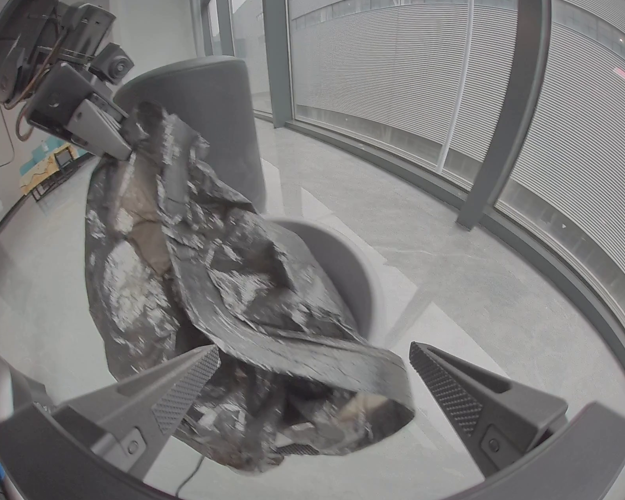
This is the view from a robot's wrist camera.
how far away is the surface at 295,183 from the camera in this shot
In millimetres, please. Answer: ~785 millimetres
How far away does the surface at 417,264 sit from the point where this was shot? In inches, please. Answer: ~19.3 inches
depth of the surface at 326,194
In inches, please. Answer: ~28.6 inches
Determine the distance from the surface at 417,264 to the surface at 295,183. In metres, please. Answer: ~0.538 metres
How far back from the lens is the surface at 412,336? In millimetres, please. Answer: ~365 millimetres
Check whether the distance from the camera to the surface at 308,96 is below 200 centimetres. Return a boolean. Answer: true
